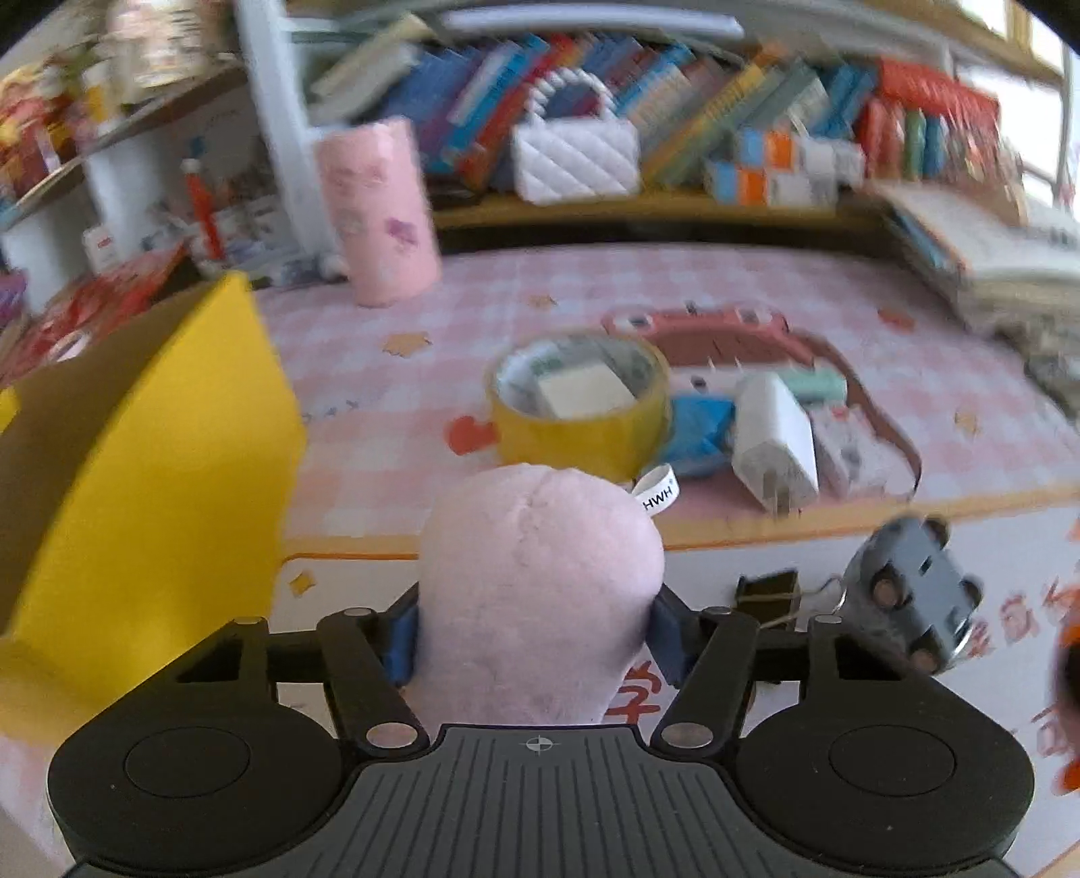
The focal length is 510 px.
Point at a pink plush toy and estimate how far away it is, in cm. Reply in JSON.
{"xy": [541, 581], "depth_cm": 11.3}
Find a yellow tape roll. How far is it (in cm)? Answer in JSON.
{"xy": [581, 412], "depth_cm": 23.6}
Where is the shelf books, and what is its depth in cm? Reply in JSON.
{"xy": [654, 84], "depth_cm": 41.0}
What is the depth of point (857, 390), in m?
0.28
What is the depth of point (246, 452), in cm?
20.9
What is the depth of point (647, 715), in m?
0.16
